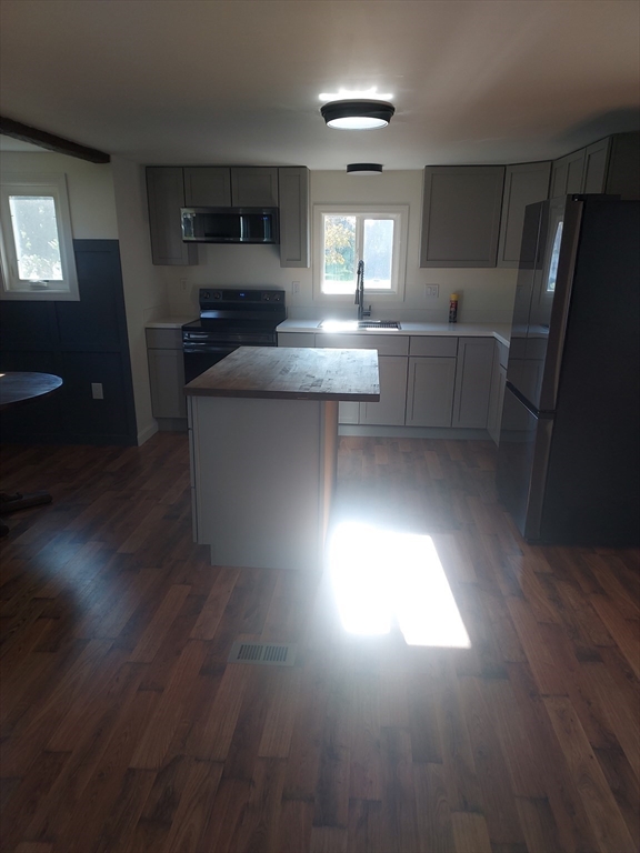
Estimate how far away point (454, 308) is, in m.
5.07
